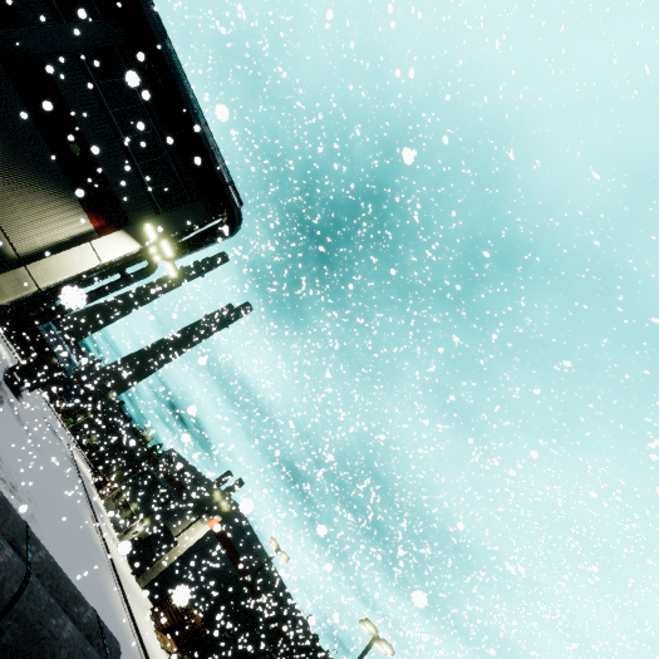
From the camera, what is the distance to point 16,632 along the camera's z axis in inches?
111

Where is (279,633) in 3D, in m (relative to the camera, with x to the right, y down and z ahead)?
(-5.93, 33.84, 44.76)

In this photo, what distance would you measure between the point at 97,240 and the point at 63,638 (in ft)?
53.9

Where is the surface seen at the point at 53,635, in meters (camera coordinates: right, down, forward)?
(-2.21, 2.43, 3.07)

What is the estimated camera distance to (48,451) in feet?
118

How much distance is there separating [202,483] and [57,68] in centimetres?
4299

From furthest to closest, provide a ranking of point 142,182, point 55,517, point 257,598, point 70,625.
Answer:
point 257,598
point 55,517
point 142,182
point 70,625

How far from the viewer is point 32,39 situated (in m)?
14.7

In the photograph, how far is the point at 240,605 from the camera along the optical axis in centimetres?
4169

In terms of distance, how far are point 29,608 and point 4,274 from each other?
51.5 feet

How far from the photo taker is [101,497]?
54.0 m

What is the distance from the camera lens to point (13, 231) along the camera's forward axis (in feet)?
48.0

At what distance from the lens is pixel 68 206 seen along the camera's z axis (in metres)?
15.8

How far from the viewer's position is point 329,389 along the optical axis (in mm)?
12268

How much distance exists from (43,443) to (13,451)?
15830 mm

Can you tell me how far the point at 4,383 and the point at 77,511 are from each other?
1532 centimetres

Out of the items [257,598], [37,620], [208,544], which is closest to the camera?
[37,620]

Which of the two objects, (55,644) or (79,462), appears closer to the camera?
(55,644)

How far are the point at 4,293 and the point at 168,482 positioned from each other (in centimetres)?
4290

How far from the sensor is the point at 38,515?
63.2 feet

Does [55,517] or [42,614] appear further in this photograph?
[55,517]

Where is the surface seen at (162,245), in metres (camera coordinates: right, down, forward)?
(-7.25, -3.62, 16.71)

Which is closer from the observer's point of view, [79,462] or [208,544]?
[208,544]
